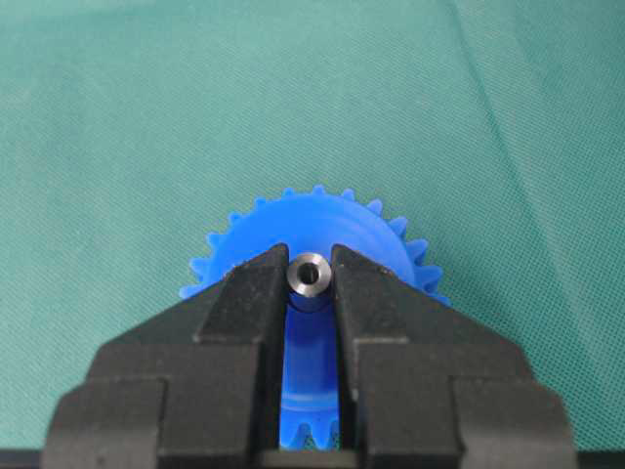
- Please report the distance between the lens and the spot at pixel (42, 26).
- Approx. 270 mm.
- Estimate the camera's range to the spot at pixel (189, 151).
- Approx. 241 mm.
- The spot at pixel (491, 181) or the shaft, farther from camera?
- The spot at pixel (491, 181).
